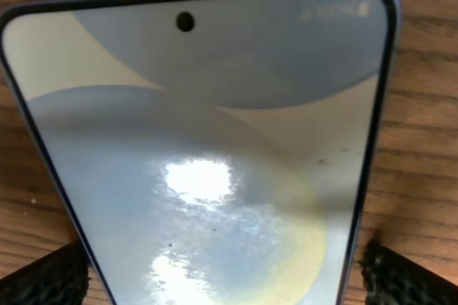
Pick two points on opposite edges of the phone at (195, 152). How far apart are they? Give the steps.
Real size ≈ 8.4 cm
Edge pixels: (41, 152), (372, 152)
Size in pixels = 372 − 41 = 331 px
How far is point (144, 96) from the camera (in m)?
0.065
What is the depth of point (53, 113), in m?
0.067
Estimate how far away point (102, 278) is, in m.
0.098
